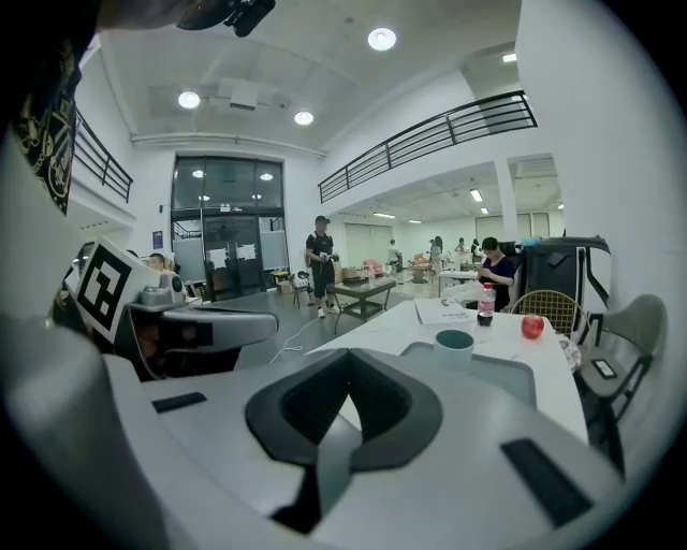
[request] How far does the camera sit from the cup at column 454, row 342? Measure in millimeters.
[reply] 298 mm.
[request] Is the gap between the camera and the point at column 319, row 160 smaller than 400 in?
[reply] Yes.
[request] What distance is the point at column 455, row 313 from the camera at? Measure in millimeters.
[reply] 539 mm.
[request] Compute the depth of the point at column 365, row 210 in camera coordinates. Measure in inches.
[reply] 215.1 in.
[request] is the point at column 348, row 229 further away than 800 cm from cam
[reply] No.
